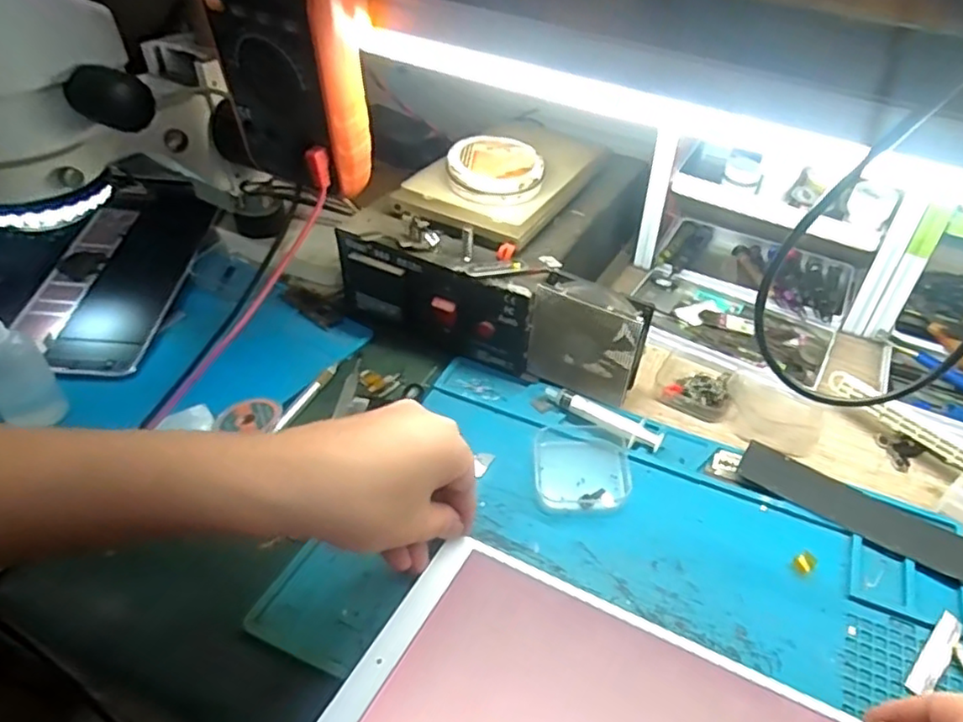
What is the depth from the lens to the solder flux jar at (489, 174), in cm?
50.2
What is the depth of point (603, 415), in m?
0.458
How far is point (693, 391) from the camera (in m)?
0.502
